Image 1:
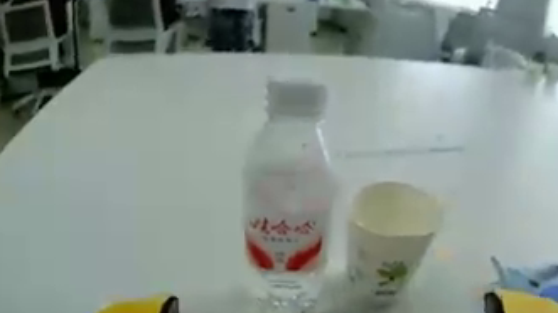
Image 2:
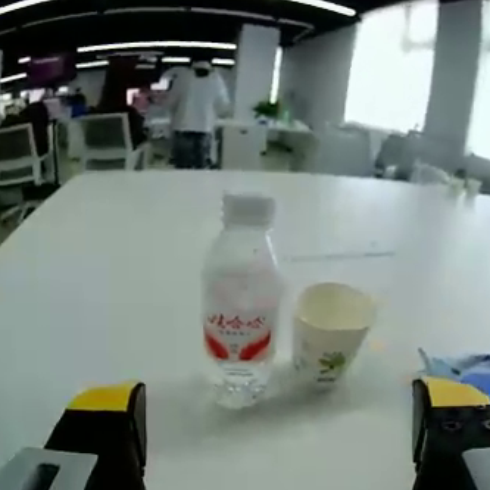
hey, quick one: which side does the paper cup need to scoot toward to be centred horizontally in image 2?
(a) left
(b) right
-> a
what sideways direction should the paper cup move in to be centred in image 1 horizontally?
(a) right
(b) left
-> b
